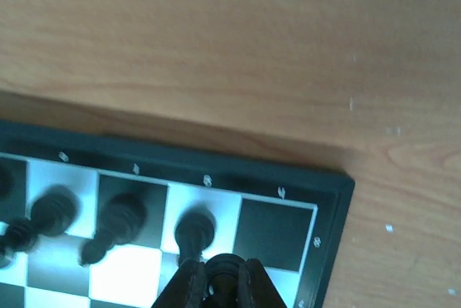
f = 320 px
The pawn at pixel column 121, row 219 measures 1.7 centimetres across.
